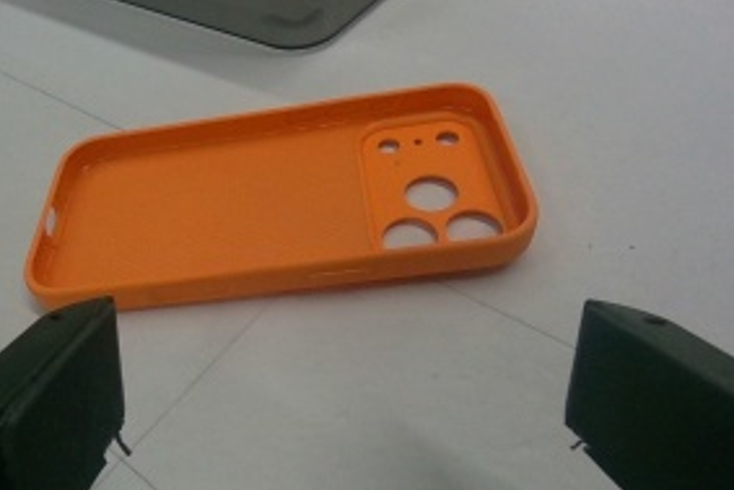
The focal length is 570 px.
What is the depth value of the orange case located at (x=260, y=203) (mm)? 189 mm.
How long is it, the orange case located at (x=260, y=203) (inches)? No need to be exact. 6 in.
